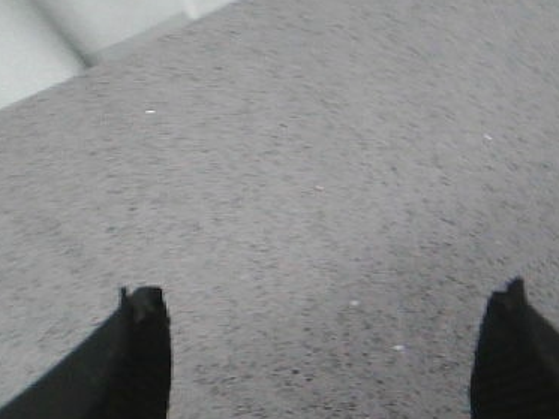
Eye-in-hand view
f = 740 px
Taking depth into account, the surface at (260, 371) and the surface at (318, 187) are 12 cm apart.
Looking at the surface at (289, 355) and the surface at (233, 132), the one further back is the surface at (233, 132).
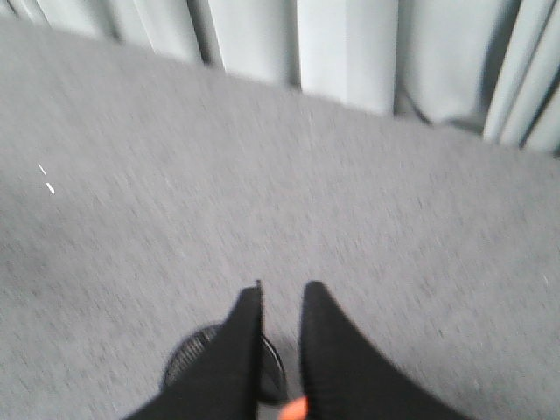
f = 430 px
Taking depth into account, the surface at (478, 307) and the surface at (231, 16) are 44 cm apart.
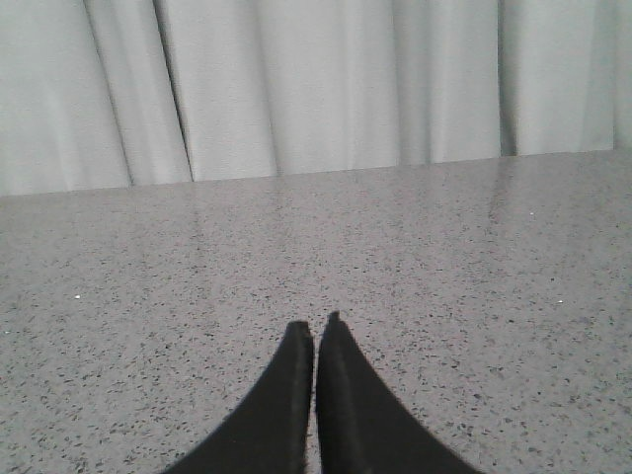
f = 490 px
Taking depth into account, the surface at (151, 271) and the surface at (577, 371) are 29 cm apart.
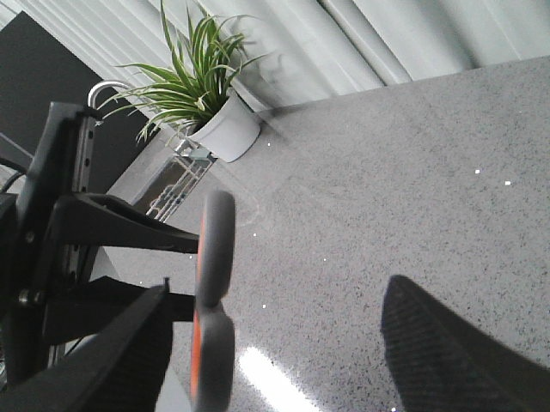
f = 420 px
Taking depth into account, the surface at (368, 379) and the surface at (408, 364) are 36 cm apart.
